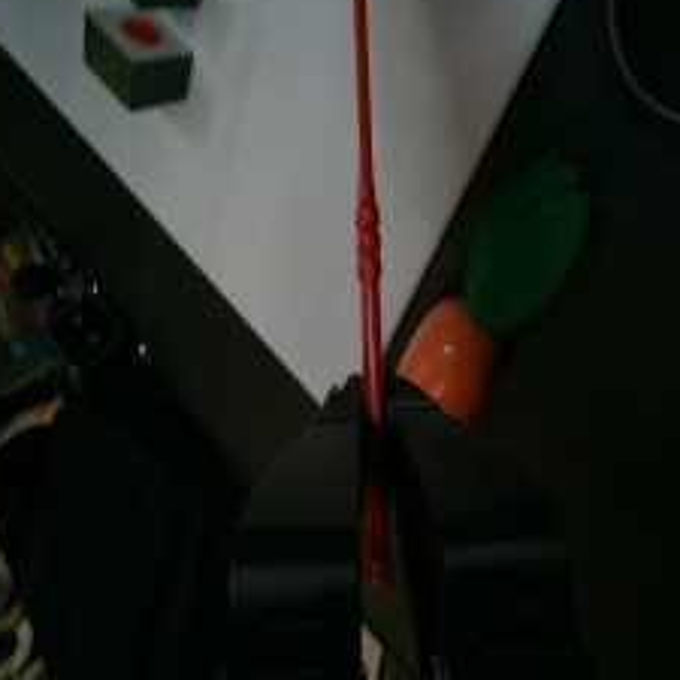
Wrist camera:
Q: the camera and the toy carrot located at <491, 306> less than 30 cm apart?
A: yes
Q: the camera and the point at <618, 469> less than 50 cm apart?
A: yes
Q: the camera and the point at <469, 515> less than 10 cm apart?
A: yes
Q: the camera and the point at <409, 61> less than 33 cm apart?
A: yes
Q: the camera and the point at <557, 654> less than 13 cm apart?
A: yes
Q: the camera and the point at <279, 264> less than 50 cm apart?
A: yes
